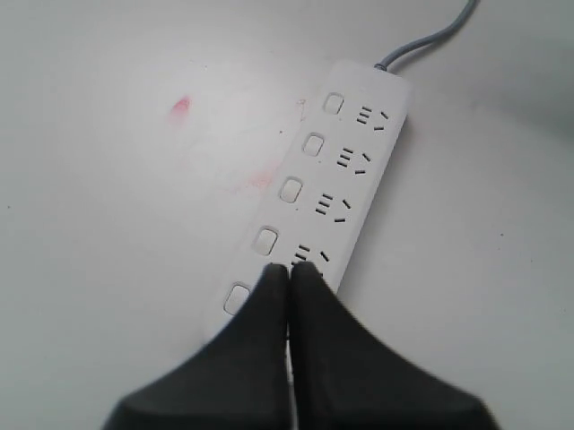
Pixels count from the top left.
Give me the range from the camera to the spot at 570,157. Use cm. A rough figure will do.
37 cm
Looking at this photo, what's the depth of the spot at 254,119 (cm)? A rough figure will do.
37 cm
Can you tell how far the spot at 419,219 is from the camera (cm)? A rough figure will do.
34 cm
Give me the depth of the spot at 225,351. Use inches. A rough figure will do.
3 in
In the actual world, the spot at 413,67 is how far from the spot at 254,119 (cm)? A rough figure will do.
16 cm
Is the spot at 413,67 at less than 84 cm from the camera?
Yes
